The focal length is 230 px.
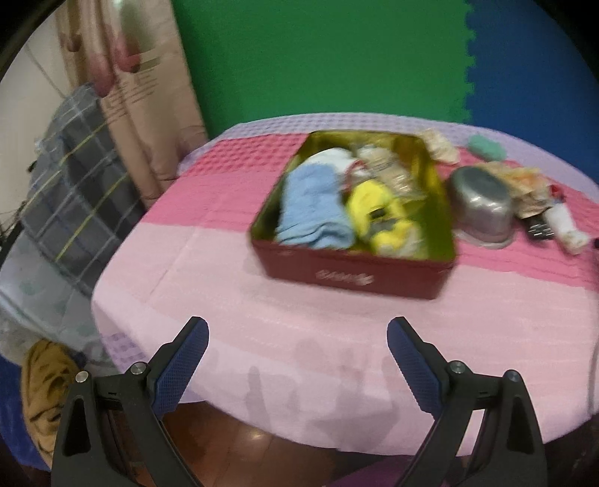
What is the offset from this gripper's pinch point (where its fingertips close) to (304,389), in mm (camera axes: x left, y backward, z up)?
(-5, -18, -64)

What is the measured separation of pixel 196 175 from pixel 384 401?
46.2 centimetres

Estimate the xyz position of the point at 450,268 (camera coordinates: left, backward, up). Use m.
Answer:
(-0.110, -0.139, -0.011)

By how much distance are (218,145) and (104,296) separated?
41.8cm

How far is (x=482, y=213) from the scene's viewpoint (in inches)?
7.23

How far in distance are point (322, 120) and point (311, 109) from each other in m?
0.076

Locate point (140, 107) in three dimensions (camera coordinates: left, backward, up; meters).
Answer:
(0.379, -0.371, 0.352)

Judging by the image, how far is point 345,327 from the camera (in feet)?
0.575

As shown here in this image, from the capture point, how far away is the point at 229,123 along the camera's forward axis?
0.606 m

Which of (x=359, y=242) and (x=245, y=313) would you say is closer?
(x=245, y=313)

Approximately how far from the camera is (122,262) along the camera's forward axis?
288 mm

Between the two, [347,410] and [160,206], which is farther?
[160,206]

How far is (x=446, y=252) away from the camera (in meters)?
0.164

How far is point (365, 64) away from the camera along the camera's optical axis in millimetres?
379

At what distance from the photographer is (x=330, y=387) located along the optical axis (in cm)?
14.7

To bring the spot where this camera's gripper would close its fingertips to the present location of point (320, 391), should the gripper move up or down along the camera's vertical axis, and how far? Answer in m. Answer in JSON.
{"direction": "down", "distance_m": 0.065}

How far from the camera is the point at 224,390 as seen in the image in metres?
0.156

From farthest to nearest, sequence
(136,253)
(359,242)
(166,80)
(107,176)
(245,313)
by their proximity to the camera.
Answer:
(107,176) → (166,80) → (136,253) → (359,242) → (245,313)

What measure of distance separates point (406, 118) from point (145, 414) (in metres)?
0.602

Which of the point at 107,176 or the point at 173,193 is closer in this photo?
the point at 173,193

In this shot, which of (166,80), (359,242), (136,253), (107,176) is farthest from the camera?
(107,176)

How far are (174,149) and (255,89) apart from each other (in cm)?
27.9

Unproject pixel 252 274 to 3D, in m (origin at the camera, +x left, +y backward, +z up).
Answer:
(0.046, -0.228, -0.020)

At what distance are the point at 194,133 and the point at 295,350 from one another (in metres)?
0.661

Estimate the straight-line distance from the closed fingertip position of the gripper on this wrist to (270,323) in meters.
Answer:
0.069

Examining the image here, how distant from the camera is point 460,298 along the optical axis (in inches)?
6.55

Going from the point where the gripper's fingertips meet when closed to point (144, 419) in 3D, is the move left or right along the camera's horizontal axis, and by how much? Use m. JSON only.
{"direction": "left", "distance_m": 0.044}
